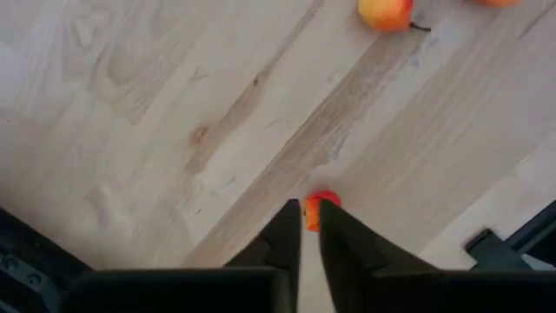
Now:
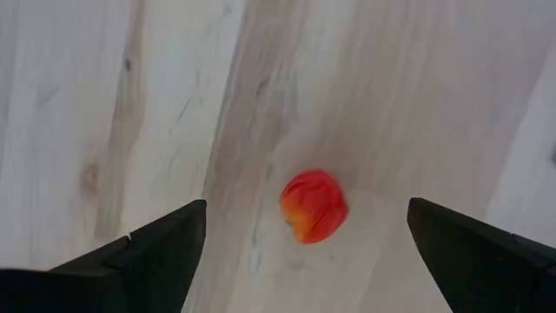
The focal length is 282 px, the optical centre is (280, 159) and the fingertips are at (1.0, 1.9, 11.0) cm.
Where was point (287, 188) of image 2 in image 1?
[312, 196]
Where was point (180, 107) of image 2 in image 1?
[273, 119]
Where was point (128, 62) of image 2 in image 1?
[256, 80]
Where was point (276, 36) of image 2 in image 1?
[349, 107]
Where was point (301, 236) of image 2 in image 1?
[308, 223]
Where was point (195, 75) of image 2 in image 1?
[291, 106]
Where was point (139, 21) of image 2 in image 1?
[275, 61]
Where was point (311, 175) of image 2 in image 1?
[327, 195]
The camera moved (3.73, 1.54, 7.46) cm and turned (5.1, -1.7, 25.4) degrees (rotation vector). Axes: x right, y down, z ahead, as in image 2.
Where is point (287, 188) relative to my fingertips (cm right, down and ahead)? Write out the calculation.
In image 1: (312, 196)
Lens distortion: small
With the camera's turn undone = (312, 196) rotated by (-5.1, 1.7, -25.4) degrees = (339, 202)
Shift in x = 339 − 287 = 52 px
Pixels from centre = 339 − 280 = 59 px
Depth = (focal length × move right − pixels from centre × move ahead) / shift = (282 × 3.73 − 59 × 7.46) / 52 = (1051.86 − 440.14) / 52 = 611.72 / 52 = 11.8 cm
Right of the camera = (x − centre x) × depth / focal length = (287 − 280) × 11.8 / 282 = 0.3 cm
Down from the camera = (y − centre y) × depth / focal length = (188 − 159) × 11.8 / 282 = 1.2 cm
Offset = (right, down, depth) − fingertips = (0.3, 1.2, 11.8) − (1.0, 1.9, 11.0) = (-0.7, -0.7, 0.8) cm
Between the fingers? maybe
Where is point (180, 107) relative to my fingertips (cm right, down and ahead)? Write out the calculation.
In image 1: (273, 119)
Lens distortion: small
With the camera's turn undone = (273, 119) rotated by (-5.1, 1.7, -25.4) degrees = (270, 149)
Shift in x = 270 − 180 = 90 px
Pixels from centre = 270 − 280 = -10 px
Depth = (focal length × move right − pixels from centre × move ahead) / shift = (282 × 3.73 − (-10) × 7.46) / 90 = (1051.86 − (-74.6)) / 90 = 1126.46 / 90 = 12.5 cm
Right of the camera = (x − centre x) × depth / focal length = (180 − 280) × 12.5 / 282 = -4.4 cm
Down from the camera = (y − centre y) × depth / focal length = (107 − 159) × 12.5 / 282 = -2.3 cm
Offset = (right, down, depth) − fingertips = (-4.4, -2.3, 12.5) − (1.0, 1.9, 11.0) = (-5.4, -4.2, 1.5) cm
Between the fingers? no
